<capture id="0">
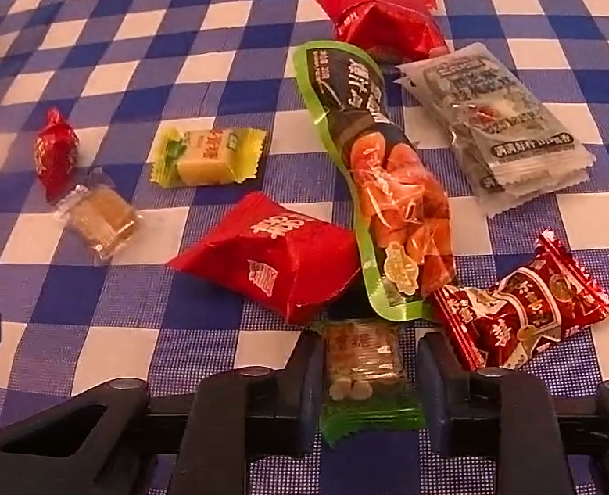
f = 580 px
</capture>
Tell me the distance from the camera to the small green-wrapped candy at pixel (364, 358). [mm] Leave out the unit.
157
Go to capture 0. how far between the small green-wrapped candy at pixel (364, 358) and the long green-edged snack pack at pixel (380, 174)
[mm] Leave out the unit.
57
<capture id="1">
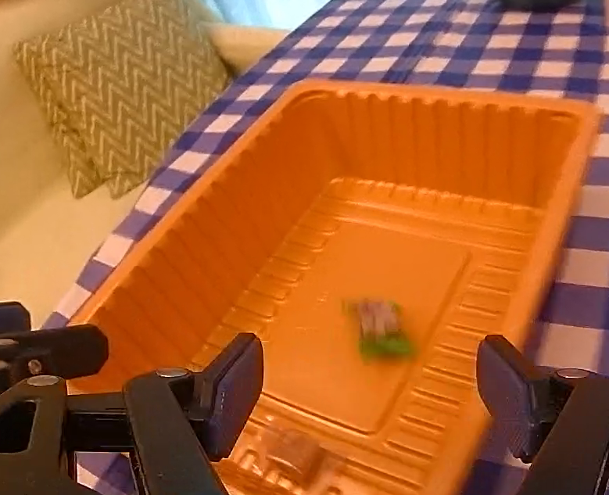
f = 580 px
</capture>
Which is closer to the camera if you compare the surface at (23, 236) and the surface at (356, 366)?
surface at (356, 366)
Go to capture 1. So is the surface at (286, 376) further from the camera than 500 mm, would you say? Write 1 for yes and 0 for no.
0
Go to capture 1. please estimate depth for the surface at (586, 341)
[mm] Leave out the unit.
264
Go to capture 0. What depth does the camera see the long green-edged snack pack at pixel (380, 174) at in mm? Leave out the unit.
178
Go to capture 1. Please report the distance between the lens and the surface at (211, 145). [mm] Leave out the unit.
512
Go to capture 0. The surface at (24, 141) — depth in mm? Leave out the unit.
272
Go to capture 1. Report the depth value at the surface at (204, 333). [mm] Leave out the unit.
345
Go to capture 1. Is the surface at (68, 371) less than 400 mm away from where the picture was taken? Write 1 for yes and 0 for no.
1
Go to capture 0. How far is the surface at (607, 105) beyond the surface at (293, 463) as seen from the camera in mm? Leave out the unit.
75
